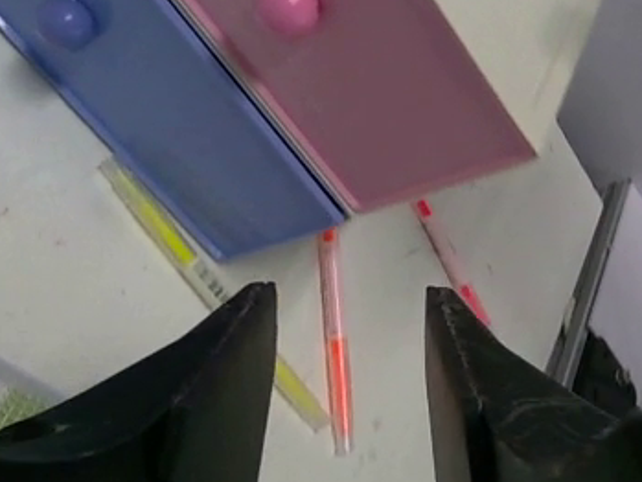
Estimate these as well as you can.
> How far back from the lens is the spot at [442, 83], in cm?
about 21.0 cm
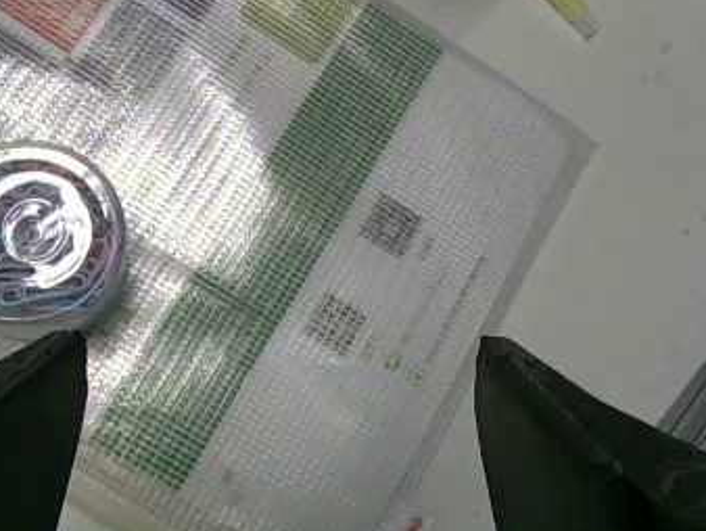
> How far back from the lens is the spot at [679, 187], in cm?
about 37.4 cm
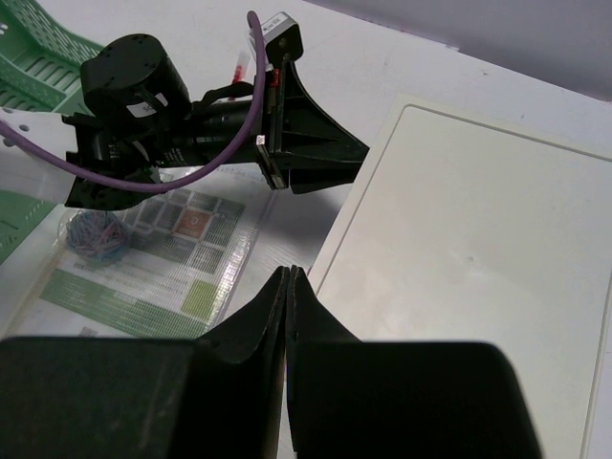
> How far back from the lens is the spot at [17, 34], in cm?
about 56.9 cm
